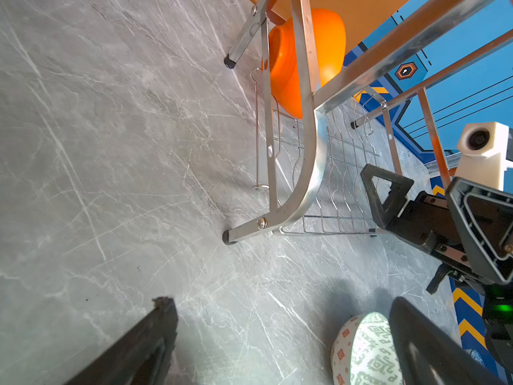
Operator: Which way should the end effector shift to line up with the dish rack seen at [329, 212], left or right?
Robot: Right.
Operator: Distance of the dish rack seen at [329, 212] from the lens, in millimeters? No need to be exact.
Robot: Estimated at 376 mm.
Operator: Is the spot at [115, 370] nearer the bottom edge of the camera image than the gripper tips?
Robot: Yes.
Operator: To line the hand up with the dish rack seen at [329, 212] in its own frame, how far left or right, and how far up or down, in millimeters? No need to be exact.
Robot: Go 79 mm right and 120 mm down.
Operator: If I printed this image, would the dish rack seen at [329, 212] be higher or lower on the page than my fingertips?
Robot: In the image, the dish rack seen at [329, 212] appears higher than the fingertips.
